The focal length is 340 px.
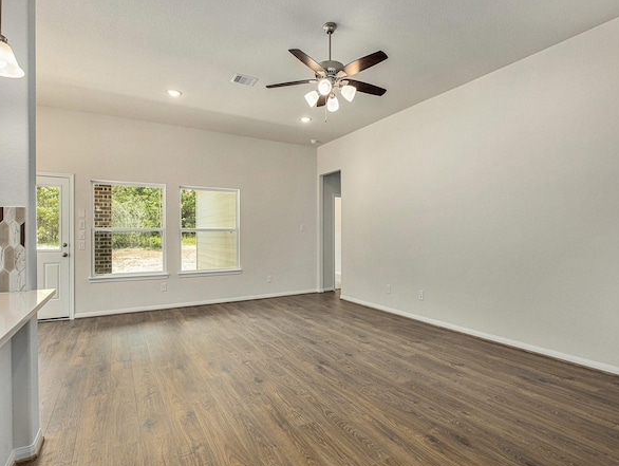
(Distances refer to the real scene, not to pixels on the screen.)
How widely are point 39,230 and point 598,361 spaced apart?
253 inches

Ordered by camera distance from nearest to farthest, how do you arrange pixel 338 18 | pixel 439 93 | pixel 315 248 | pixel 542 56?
pixel 338 18, pixel 542 56, pixel 439 93, pixel 315 248

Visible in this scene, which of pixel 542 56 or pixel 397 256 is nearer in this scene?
pixel 542 56

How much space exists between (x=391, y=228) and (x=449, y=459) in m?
3.51

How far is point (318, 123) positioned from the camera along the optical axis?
5282mm

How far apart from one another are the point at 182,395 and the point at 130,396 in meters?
0.37

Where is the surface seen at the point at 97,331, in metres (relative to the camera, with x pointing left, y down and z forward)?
(2.60, 1.20, 4.10)

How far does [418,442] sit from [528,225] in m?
2.47

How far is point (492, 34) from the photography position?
117 inches

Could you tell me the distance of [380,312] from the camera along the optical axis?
16.7 feet

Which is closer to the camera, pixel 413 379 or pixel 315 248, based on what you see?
pixel 413 379

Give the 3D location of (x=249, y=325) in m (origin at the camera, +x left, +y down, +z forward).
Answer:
(0.77, 1.20, 4.34)

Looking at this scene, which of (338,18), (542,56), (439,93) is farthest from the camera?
(439,93)

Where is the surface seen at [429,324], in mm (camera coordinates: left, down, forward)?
(-1536, 1180, 4357)

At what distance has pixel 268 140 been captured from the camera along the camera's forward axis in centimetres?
618

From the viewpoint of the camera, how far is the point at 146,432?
201cm

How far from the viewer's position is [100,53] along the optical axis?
10.5 feet

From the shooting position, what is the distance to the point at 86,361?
3.12m

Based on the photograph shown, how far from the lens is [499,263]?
3.64 m

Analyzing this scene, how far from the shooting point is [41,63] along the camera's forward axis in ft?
11.0

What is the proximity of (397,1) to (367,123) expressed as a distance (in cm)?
279

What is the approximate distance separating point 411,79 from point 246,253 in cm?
375

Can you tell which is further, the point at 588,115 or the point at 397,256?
the point at 397,256
